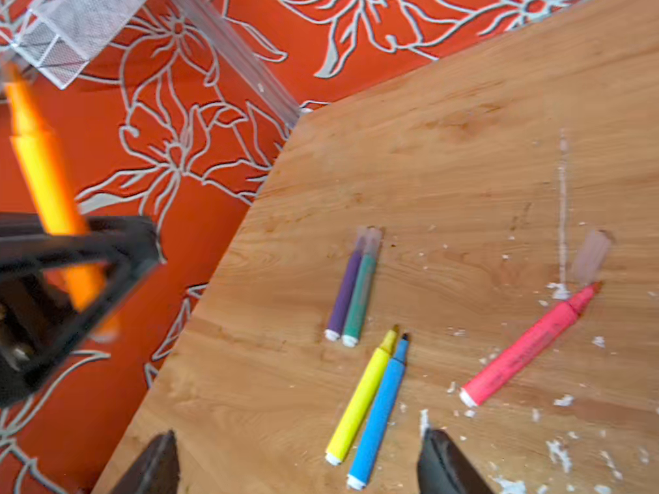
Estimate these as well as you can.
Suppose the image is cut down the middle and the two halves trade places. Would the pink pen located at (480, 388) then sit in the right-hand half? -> no
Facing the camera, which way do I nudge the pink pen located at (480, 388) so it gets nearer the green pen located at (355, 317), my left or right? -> right
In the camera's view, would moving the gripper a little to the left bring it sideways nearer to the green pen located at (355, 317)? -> no
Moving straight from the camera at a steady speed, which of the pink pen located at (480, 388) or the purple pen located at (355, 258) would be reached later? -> the purple pen
